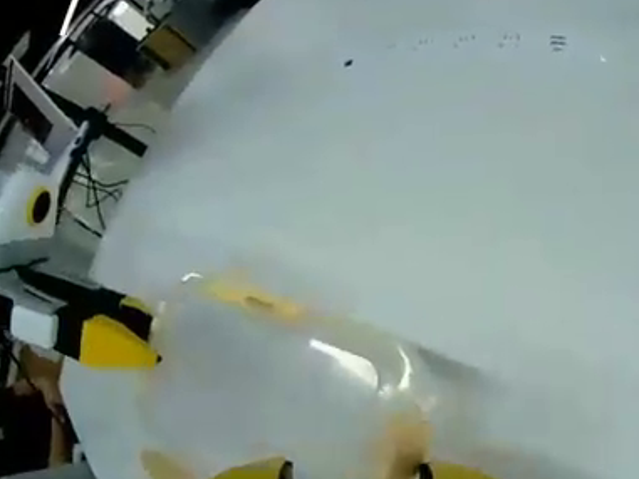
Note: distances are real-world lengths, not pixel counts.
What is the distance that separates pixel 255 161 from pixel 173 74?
16.858ft

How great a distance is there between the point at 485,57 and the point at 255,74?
351 millimetres

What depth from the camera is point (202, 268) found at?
1.116 feet

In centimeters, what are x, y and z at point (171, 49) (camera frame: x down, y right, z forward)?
(-297.8, -223.1, 450.0)

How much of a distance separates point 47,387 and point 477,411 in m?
1.024

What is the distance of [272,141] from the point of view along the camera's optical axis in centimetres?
36.6

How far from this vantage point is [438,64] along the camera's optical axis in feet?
0.919

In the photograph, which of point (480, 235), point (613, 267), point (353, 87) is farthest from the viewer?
point (353, 87)

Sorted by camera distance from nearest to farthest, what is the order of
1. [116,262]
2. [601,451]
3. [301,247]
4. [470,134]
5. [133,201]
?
[601,451] → [470,134] → [301,247] → [116,262] → [133,201]

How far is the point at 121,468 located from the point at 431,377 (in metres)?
0.377

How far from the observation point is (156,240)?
1.441ft

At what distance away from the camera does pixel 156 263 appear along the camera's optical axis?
411mm

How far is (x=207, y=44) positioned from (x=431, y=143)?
5.189 metres

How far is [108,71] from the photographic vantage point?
4.775 meters

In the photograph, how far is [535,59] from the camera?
224 millimetres

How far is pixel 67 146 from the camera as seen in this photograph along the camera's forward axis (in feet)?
1.936

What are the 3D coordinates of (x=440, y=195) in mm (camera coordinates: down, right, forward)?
(-31, 77, 220)

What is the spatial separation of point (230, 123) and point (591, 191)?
423 mm

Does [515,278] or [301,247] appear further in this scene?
[301,247]

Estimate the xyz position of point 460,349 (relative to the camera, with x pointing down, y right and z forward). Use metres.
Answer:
(0.056, 0.074, 0.170)

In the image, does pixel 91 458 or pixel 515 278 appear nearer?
pixel 515 278

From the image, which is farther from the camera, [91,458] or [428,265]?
[91,458]

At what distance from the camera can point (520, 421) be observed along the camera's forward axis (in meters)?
0.134
